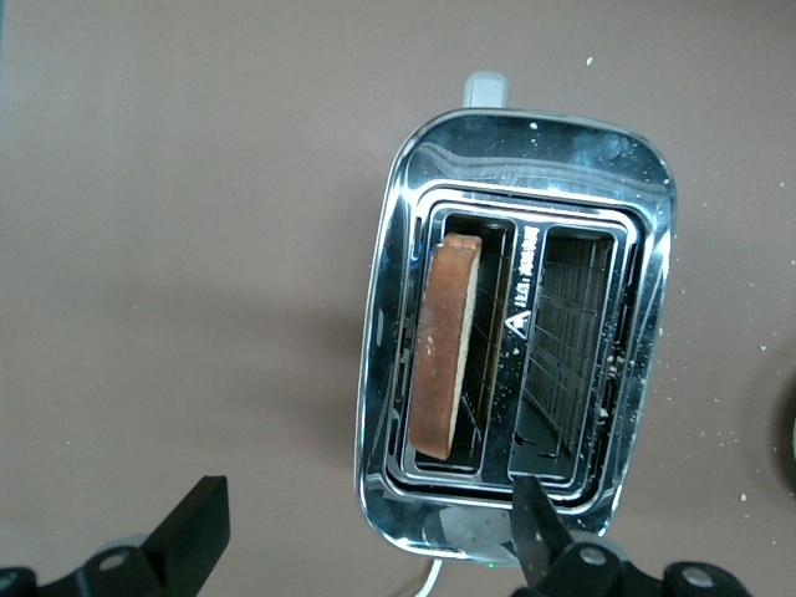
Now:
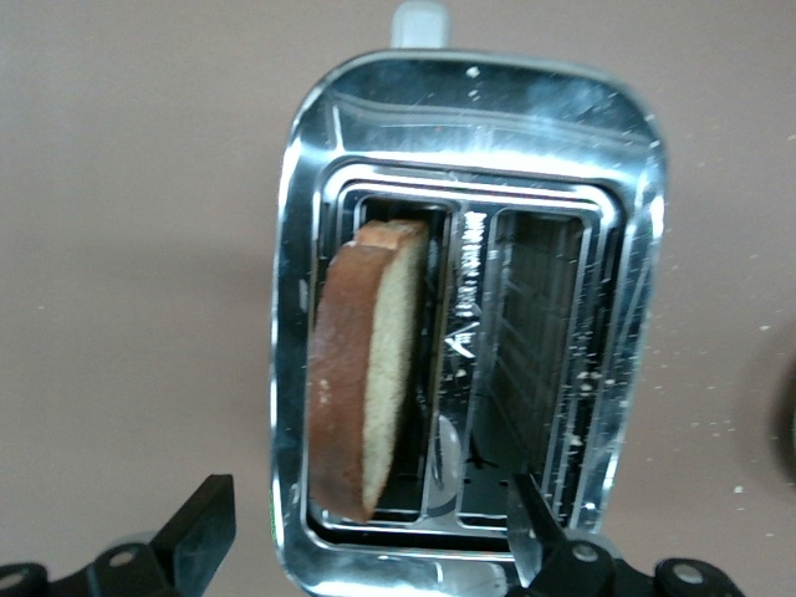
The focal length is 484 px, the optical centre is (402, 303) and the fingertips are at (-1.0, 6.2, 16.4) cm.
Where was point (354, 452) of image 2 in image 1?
[449, 391]
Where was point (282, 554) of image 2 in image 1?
[364, 499]
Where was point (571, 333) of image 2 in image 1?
[602, 323]
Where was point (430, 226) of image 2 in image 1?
[486, 245]
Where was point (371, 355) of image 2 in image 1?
[463, 321]
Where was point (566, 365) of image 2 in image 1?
[597, 348]
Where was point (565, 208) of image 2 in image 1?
[598, 226]
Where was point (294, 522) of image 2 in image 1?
[376, 472]
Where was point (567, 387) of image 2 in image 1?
[598, 366]
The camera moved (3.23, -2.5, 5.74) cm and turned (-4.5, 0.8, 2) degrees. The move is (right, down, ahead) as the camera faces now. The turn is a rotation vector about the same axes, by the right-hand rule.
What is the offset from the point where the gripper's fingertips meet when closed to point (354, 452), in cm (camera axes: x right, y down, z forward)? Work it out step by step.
In image 1: (449, 391)
Lens distortion: small
Corrected for the turn = (449, 391) rotated by (4.5, -0.8, -2) degrees = (444, 351)
Shift in y = 351 - 452 = -101 px
Pixels from centre = 351 - 303 = 48 px
Depth = (focal length · move down - pixels from centre · move ahead) / shift = (484 · (-2.5) - 48 · 5.74) / (-101) = (-1210 - 275.52) / (-101) = -1485.52 / (-101) = 14.7 cm
Right of the camera = (x - centre x) · depth / focal length = (354 - 402) · 14.7 / 484 = -1.5 cm
Down from the camera = (y - centre y) · depth / focal length = (452 - 303) · 14.7 / 484 = 4.5 cm
From the fingertips = (right, down, depth) - fingertips = (-1.5, 4.5, 14.7) - (-1.0, 6.2, 16.4) = (-0.5, -1.7, -1.7) cm
If I closed now, would that point be between the fingertips? maybe
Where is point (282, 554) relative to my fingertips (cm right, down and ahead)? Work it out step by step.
In image 1: (364, 499)
Lens distortion: small
Corrected for the turn = (364, 499) rotated by (4.5, -0.8, -2) degrees = (364, 457)
Shift in y = 457 - 554 = -97 px
Pixels from centre = 457 - 303 = 154 px
Depth = (focal length · move down - pixels from centre · move ahead) / shift = (484 · (-2.5) - 154 · 5.74) / (-97) = (-1210 - 883.96) / (-97) = -2093.96 / (-97) = 21.6 cm
Right of the camera = (x - centre x) · depth / focal length = (282 - 402) · 21.6 / 484 = -5.4 cm
Down from the camera = (y - centre y) · depth / focal length = (554 - 303) · 21.6 / 484 = 11.2 cm
From the fingertips = (right, down, depth) - fingertips = (-5.4, 11.2, 21.6) - (-1.0, 6.2, 16.4) = (-4.4, 5.0, 5.2) cm
If I closed now, would that point be between the fingertips? no
